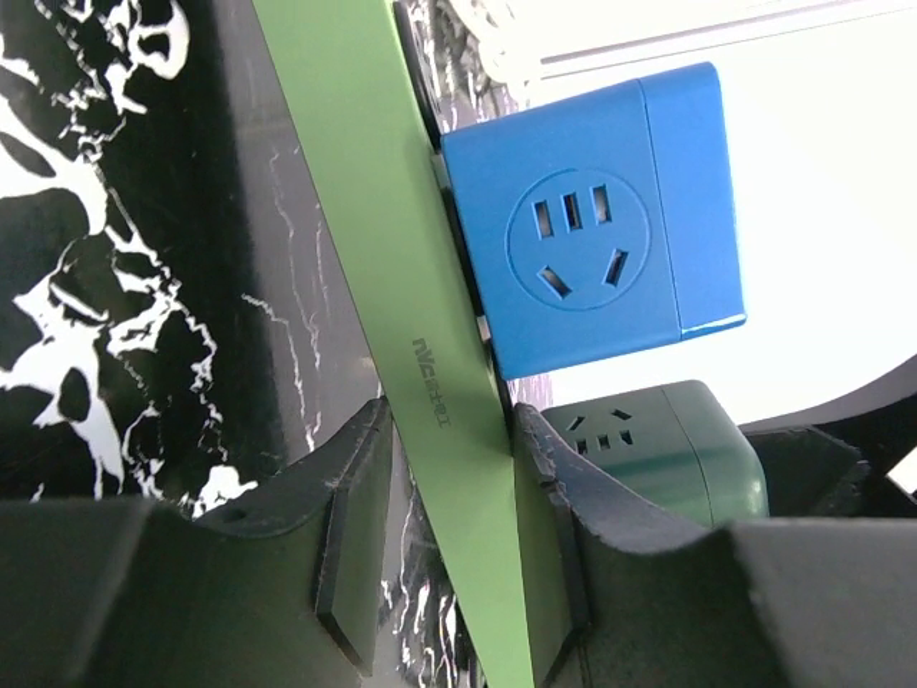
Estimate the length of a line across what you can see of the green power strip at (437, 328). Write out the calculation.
Real span ≈ 2.6 cm
Opposite edges: (373, 350), (473, 317)
Span in pixels = √((473 - 373)² + (350 - 317)²) = 105 px
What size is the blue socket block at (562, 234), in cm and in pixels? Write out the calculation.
Real span ≈ 5.7 cm
Opposite edges: (471, 258), (730, 191)
Span in pixels = √((730 - 471)² + (258 - 191)²) = 268 px
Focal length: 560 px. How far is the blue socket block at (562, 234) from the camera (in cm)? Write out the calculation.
Depth = focal length · real span / span in pixels = 560 · 5.7 / 268 = 11.9 cm
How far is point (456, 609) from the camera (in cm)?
30.3
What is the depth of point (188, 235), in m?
0.13
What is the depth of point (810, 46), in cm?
60.4
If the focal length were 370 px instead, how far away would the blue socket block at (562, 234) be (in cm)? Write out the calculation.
Depth = focal length · real span / span in pixels = 370 · 5.7 / 268 = 7.9 cm
